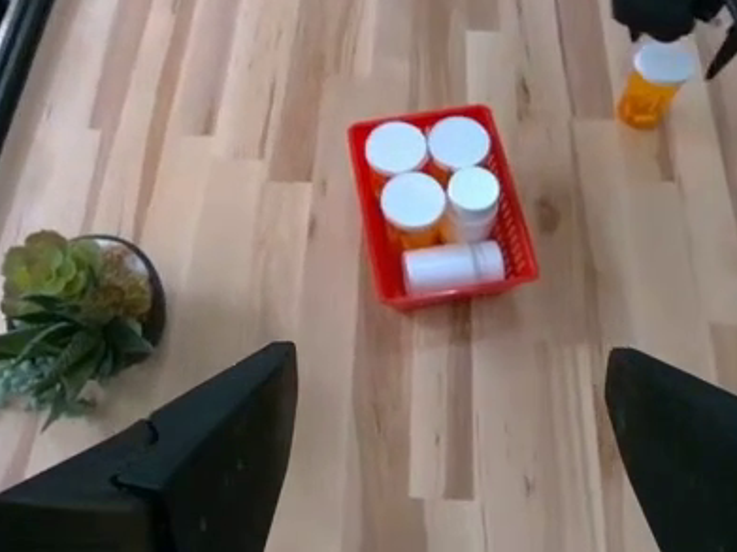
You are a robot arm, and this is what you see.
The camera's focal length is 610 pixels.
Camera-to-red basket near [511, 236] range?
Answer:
44.7 cm
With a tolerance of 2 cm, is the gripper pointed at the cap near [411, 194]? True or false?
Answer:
False
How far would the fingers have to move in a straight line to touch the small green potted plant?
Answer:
32.1 cm
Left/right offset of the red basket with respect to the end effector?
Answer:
6.6 cm to the right
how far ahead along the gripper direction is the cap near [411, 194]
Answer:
32.8 cm
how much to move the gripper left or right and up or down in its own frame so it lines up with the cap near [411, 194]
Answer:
0.7 cm to the left; 4.0 cm down
